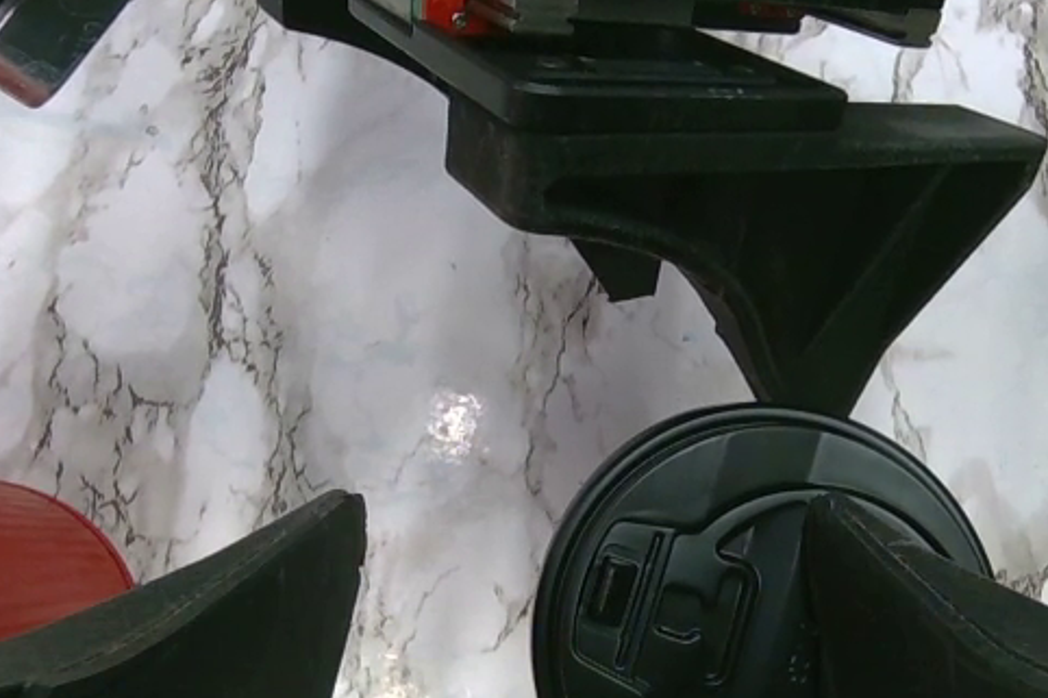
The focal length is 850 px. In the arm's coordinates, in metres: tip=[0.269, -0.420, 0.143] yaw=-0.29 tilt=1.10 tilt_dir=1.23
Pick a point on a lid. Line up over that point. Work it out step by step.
Lid: pixel (701, 638)
Where the gripper would land: (581, 516)
Error right in the picture ≈ 0.021 m
Error up in the picture ≈ -0.021 m
Picture right, in the arm's axes = (cos(yaw), sin(yaw)) = (cos(-0.29), sin(-0.29)) = (0.958, -0.286)
Picture up, in the arm's axes = (-sin(yaw), cos(yaw)) = (0.286, 0.958)
Move = error right · picture right + error up · picture up = 0.021 · (0.958, -0.286) + (-0.021) · (0.286, 0.958) = (0.014, -0.026) m
New position = tip + move = (0.269, -0.420) + (0.014, -0.026) = (0.283, -0.446) m
Length of the move = √(0.014² + (-0.026)²) = 0.030 m
Lined up before moving (within 0.02 m)? 0.030 ≥ 0.02, so no
